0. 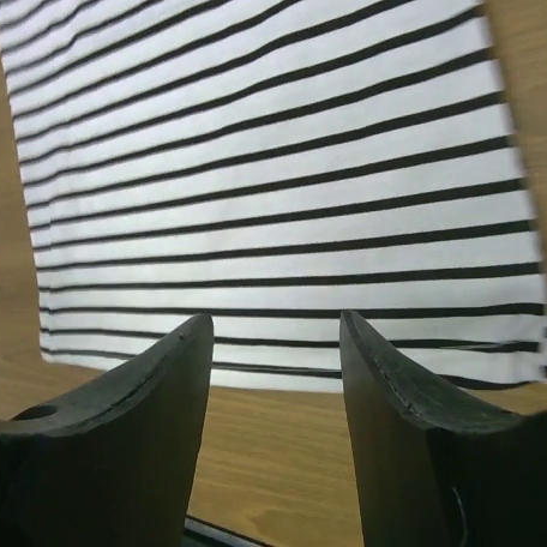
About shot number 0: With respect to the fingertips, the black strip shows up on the right side of the frame.
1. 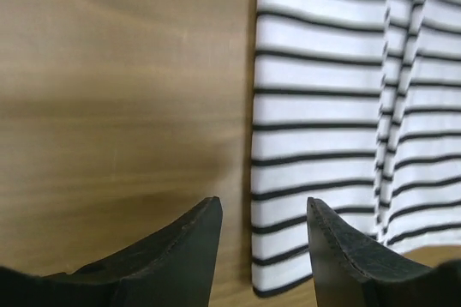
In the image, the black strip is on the right.
